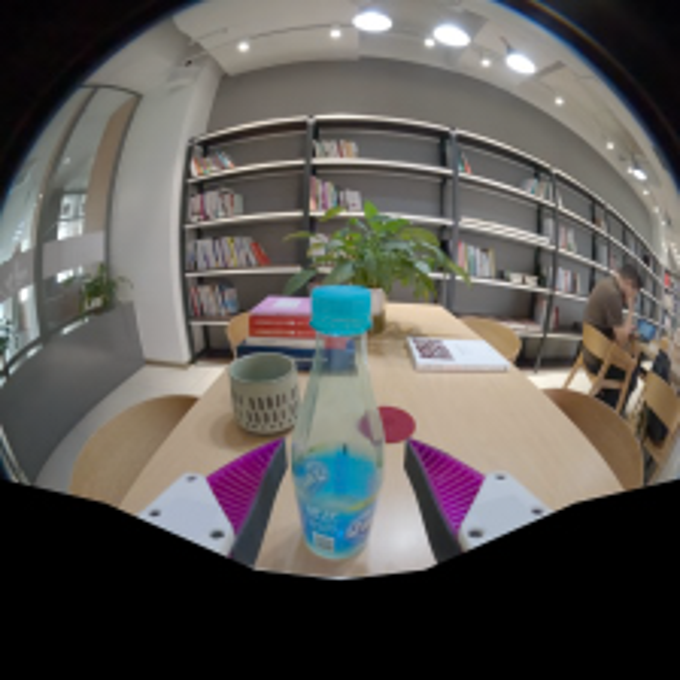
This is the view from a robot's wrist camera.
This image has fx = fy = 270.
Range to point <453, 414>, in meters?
0.398 meters
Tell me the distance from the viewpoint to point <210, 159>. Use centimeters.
165.9 centimeters
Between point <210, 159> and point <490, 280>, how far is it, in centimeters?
254.4 centimeters
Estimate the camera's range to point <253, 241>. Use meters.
1.982 meters
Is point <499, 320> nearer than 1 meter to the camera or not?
no
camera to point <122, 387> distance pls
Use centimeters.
165.3 centimeters
